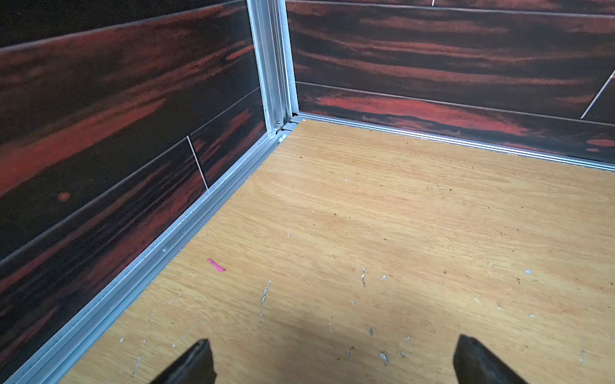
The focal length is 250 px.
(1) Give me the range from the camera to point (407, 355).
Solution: 0.171 m
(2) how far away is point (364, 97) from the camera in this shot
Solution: 0.413 m
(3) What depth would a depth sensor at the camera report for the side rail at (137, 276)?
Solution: 0.259 m
